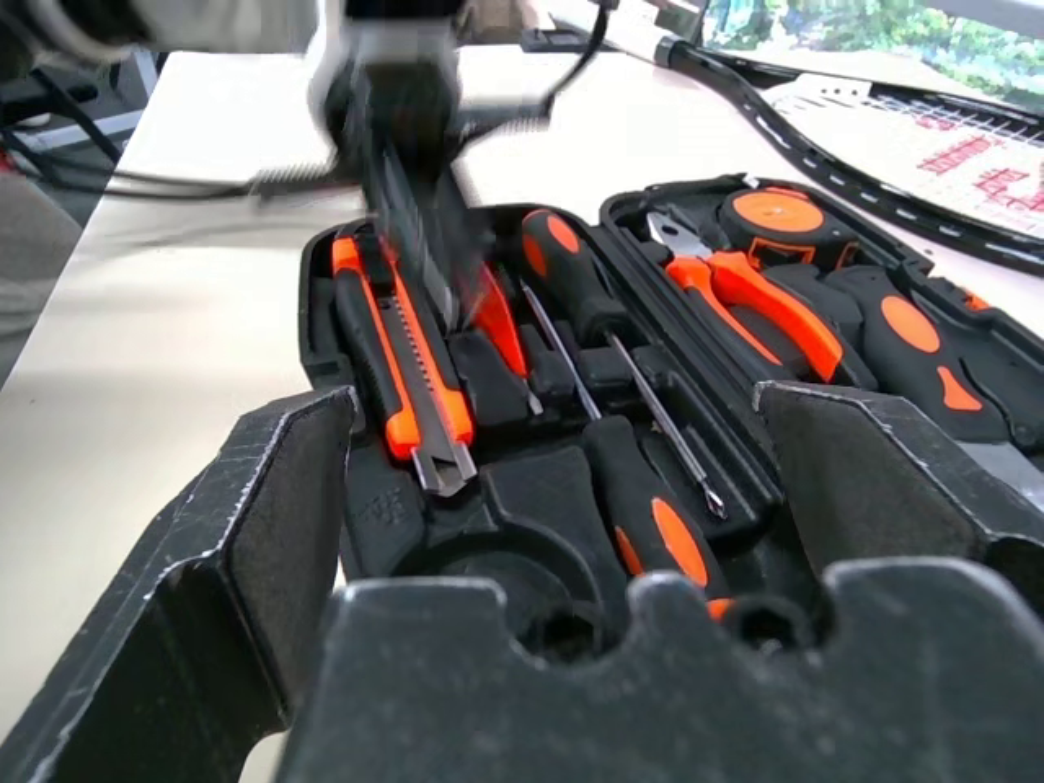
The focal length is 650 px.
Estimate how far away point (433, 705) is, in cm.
4.2
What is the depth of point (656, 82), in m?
0.60
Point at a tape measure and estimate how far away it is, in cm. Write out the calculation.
Location: (774, 224)
Edges: (721, 225), (848, 231)
Size in the image = √((848 − 721)² + (231 − 225)²) = 127 px
Real size ≈ 6.1 cm
Depth = focal length × real size ÷ size in the image = 650 × 6.1 ÷ 127 = 31.2 cm
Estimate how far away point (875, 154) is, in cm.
46.3
